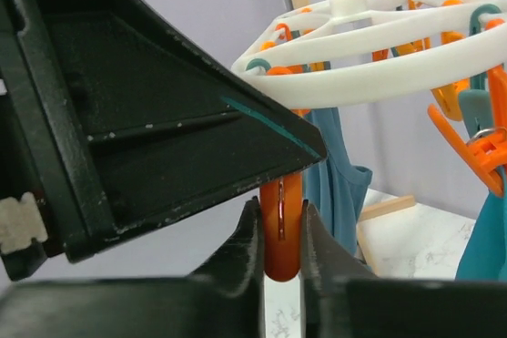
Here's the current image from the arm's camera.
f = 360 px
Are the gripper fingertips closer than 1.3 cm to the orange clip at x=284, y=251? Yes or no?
No.
